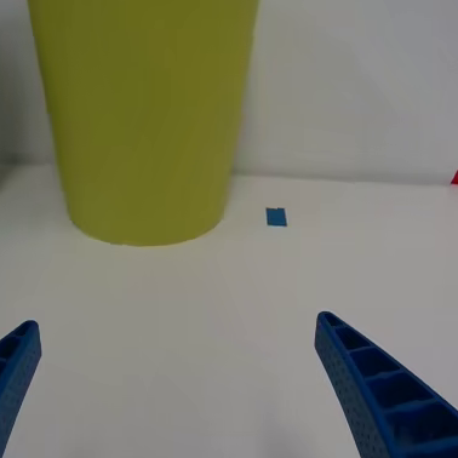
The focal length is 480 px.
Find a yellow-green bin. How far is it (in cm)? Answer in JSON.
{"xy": [143, 87], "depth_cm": 34.8}
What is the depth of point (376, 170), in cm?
55.7
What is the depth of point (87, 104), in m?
0.362
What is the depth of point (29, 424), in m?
0.250
